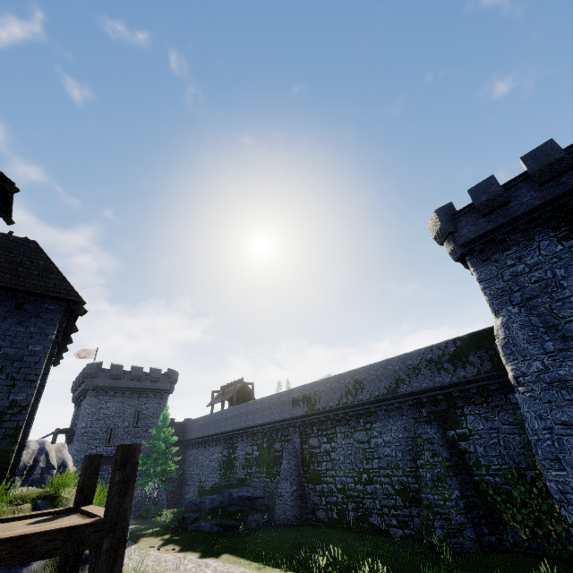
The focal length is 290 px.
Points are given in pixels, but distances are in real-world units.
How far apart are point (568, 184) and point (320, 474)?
2455cm

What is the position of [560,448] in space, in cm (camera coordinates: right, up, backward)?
(1026, -610, -1075)

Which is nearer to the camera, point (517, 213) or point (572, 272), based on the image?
point (572, 272)

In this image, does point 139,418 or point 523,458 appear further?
point 139,418

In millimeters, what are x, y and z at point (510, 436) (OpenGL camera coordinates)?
(11742, -7852, -15000)

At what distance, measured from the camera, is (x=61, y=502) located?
7508 mm

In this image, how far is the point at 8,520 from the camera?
5.77 m

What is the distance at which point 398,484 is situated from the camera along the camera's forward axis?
18531mm

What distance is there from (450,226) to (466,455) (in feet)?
42.7

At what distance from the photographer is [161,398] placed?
134 ft

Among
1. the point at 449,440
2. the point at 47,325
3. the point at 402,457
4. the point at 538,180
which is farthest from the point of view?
the point at 402,457

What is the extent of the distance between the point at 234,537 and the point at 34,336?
793 inches

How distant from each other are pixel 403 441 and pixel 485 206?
15.3m

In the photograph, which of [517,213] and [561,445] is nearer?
[561,445]

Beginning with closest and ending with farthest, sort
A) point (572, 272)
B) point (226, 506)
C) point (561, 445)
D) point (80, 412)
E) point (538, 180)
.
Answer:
1. point (561, 445)
2. point (572, 272)
3. point (538, 180)
4. point (226, 506)
5. point (80, 412)

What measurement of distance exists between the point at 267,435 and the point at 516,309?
24.6 metres

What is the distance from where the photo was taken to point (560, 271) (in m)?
12.9

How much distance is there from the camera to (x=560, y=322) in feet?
40.7

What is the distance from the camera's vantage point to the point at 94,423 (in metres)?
34.8

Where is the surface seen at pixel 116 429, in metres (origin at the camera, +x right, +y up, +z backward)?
(-21.32, -17.94, -36.00)

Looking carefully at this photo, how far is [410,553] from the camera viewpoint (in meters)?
14.3

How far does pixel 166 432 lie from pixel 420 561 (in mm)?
27640

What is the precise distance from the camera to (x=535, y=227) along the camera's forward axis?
551 inches
